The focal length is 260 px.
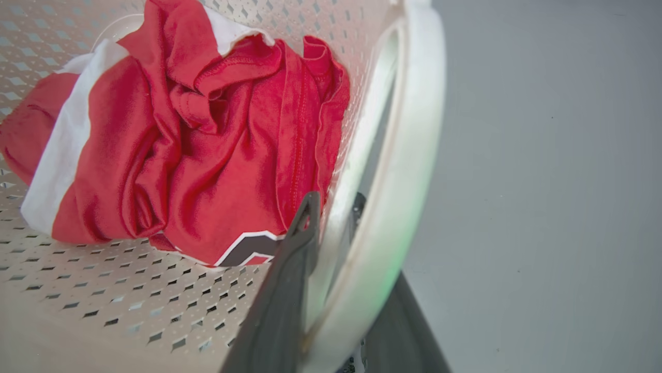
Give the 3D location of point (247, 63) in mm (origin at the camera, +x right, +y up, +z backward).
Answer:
(-58, 86, -182)

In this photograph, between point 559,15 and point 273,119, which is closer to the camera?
point 273,119

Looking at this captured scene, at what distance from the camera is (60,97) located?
16.8 centimetres

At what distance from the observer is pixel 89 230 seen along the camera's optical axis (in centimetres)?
15.7

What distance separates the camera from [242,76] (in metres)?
0.18

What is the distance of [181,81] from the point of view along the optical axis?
171 millimetres

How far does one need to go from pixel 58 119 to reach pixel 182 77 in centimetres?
8.7

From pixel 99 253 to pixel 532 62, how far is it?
0.61m

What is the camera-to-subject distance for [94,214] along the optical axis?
15.7cm

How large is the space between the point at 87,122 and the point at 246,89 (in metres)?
0.10

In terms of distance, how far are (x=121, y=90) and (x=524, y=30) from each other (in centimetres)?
56.2

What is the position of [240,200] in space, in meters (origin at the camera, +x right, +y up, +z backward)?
(-0.056, -0.011, -0.163)

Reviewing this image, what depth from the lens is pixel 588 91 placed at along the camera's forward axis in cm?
40.5

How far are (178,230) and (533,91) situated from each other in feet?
1.76

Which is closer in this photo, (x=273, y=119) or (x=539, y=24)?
(x=273, y=119)

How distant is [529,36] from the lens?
0.41 m

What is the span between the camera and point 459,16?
16.30 inches

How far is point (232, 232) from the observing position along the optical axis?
6.35 inches

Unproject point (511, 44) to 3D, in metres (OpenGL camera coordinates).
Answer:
(0.306, 0.233, -0.411)

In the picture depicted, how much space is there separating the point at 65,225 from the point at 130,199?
53 mm

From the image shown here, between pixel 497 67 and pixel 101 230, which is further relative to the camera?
pixel 497 67
